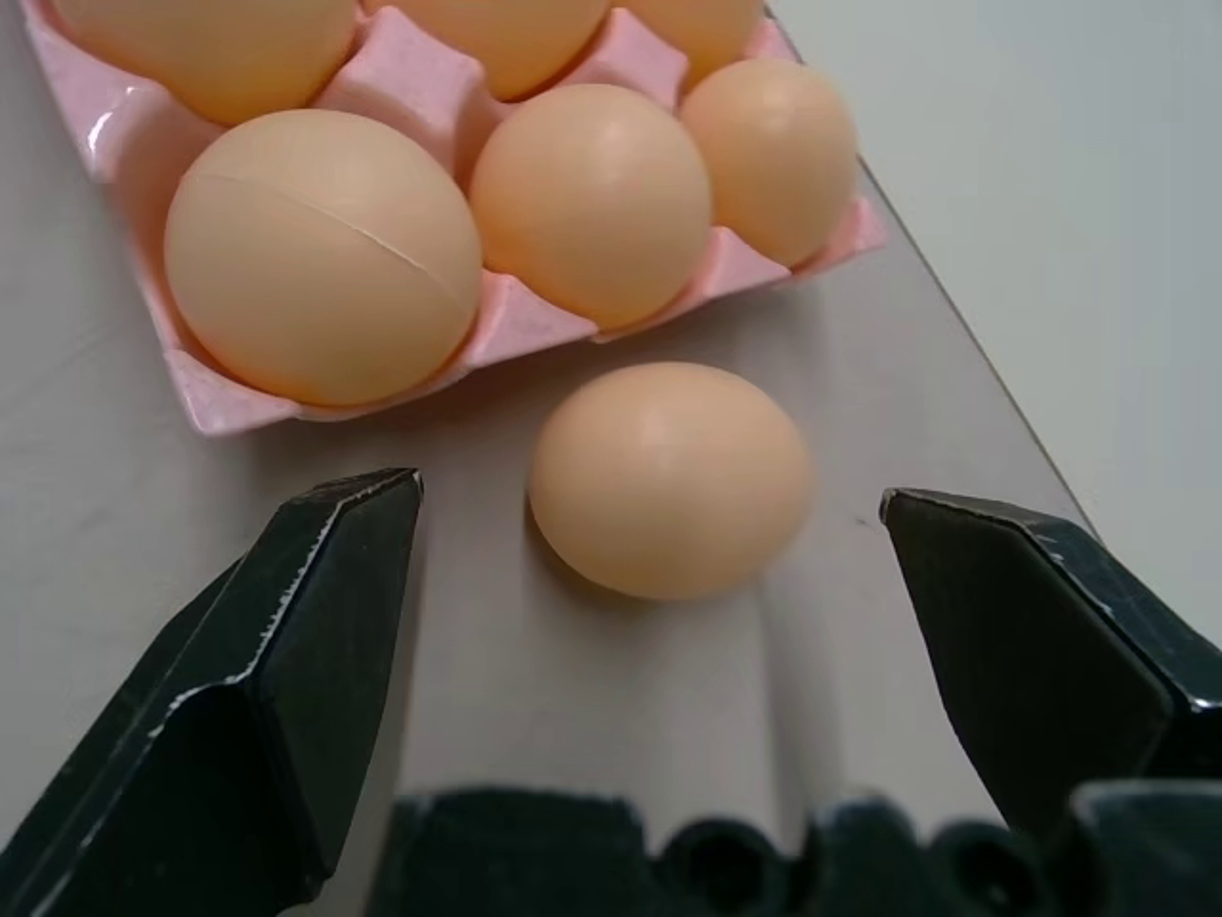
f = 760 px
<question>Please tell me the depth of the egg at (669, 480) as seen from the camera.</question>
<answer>The egg at (669, 480) appears at a camera distance of 10.4 centimetres.</answer>
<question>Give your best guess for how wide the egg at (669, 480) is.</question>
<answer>The breadth of the egg at (669, 480) is about 4.4 centimetres.</answer>
